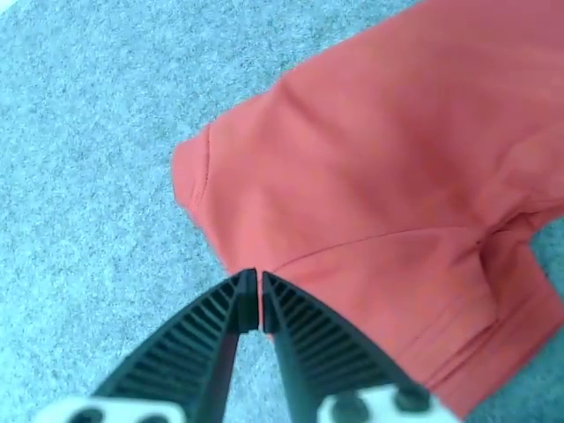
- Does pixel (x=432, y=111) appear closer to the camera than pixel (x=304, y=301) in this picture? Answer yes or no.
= No
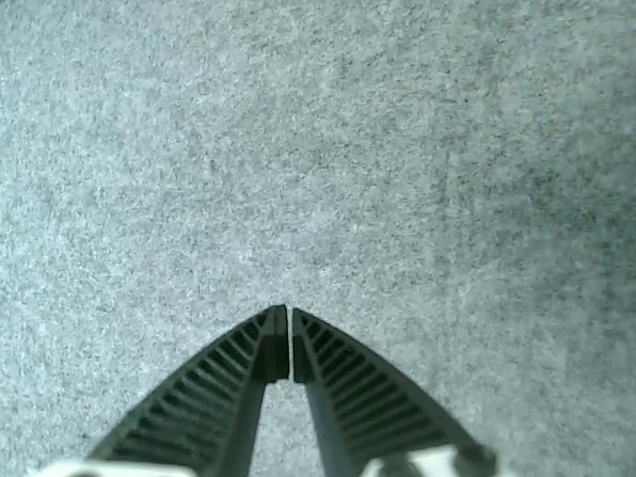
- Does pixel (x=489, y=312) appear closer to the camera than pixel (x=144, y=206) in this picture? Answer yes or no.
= Yes
